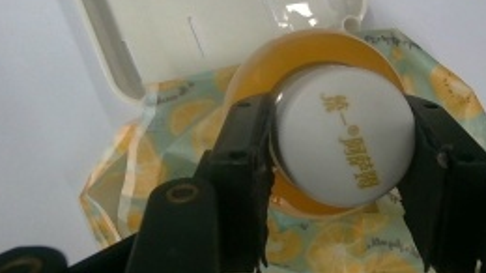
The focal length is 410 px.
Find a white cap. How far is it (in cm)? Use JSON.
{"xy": [344, 131], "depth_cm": 9.3}
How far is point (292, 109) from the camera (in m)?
0.093
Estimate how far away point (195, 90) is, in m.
0.271
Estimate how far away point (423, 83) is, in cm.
30.8
